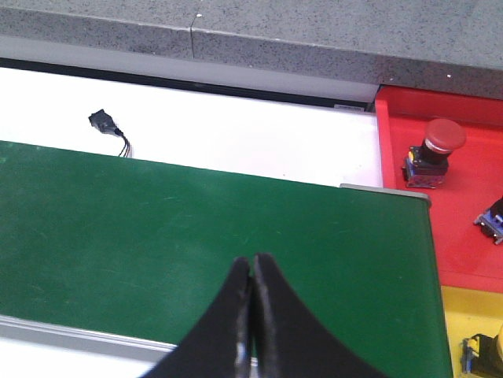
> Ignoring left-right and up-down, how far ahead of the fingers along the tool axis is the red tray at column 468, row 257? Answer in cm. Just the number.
21.6
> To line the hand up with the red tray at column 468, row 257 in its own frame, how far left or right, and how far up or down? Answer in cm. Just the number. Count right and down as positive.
(+20.5, +12.6)
